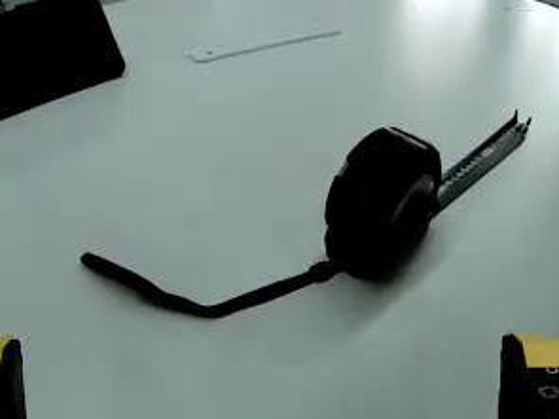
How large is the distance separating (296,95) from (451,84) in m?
0.228

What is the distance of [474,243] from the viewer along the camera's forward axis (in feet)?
0.918

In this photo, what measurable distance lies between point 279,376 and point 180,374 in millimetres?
54

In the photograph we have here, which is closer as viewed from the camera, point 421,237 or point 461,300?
point 461,300

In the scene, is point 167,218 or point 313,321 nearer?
point 313,321

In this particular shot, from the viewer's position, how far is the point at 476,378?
20.1 centimetres

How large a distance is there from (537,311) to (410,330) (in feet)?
0.315

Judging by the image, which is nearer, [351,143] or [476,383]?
[476,383]

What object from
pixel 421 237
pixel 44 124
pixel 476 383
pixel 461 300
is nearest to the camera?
pixel 476 383

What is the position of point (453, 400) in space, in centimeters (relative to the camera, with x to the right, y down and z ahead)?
(9.5, 11.0, 19.2)

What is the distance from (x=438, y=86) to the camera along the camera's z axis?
493 mm

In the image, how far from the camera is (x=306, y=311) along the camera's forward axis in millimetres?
242

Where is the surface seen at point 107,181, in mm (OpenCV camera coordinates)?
(-152, -21, 331)

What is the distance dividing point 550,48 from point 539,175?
589mm

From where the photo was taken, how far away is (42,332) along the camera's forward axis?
0.709 ft

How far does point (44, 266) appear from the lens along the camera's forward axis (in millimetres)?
255

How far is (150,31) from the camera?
672 millimetres

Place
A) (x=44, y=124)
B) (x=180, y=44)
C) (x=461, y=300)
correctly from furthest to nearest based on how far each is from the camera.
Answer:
1. (x=180, y=44)
2. (x=44, y=124)
3. (x=461, y=300)

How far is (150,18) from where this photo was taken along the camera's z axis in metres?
0.740

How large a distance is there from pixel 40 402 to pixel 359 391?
177mm

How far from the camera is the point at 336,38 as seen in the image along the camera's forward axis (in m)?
0.636

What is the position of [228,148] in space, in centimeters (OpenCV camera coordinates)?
(-4.8, -5.6, 37.1)

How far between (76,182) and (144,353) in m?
0.185
